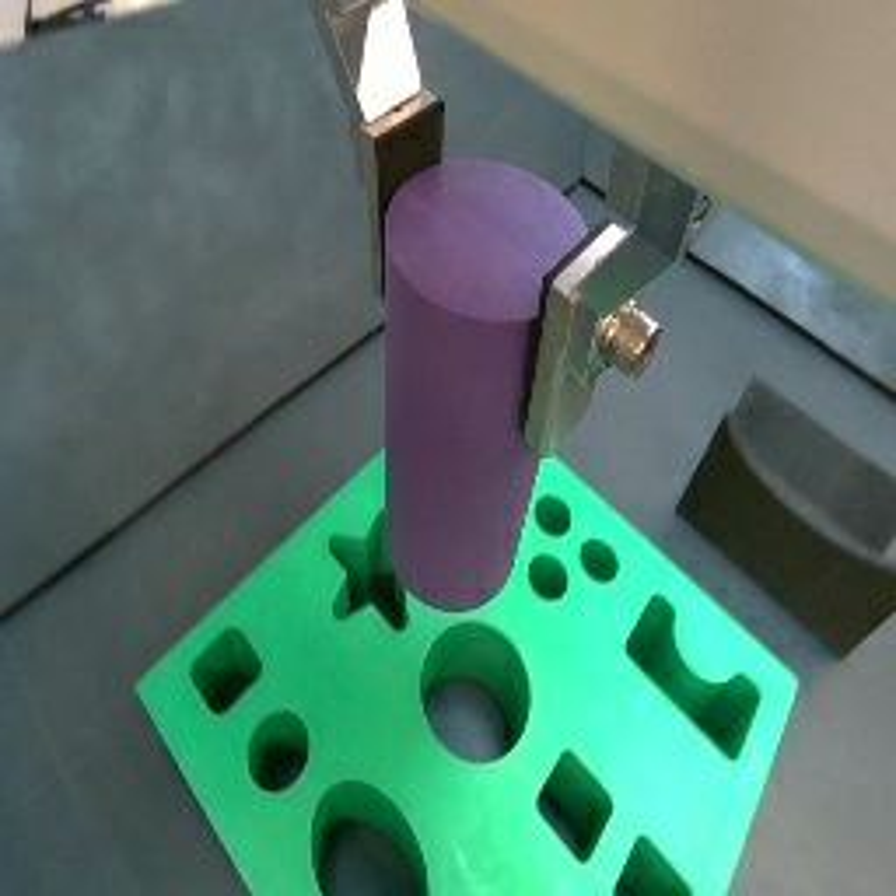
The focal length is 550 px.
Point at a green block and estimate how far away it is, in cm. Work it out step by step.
Pixel: (645, 726)
Edge pixels: (145, 677), (792, 677)
Size in the image = 792 - 145 = 647 px
Physical size ≈ 31.9 cm
Depth = focal length * physical size / size in the image = 550 * 31.9 / 647 = 27.1 cm
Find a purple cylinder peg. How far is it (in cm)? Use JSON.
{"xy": [470, 246], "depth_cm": 12.5}
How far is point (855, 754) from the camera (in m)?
0.315
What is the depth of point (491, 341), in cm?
11.7
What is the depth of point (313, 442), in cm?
39.4
